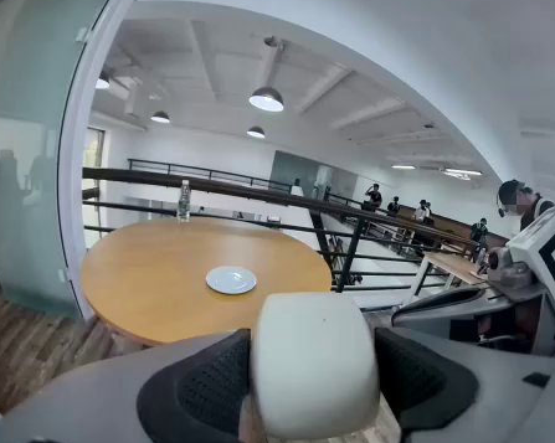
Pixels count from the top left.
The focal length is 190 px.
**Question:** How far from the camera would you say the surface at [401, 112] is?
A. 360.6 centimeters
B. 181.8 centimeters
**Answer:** A

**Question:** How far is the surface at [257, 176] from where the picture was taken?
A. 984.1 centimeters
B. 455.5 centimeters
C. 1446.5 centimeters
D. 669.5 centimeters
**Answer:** D

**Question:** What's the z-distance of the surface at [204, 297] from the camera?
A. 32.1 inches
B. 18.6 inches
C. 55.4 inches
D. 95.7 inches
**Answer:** B

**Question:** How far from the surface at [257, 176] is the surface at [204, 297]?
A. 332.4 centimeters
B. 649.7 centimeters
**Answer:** B

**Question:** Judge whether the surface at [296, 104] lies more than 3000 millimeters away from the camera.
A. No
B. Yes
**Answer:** B

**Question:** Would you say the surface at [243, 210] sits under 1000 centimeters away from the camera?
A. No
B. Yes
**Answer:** B

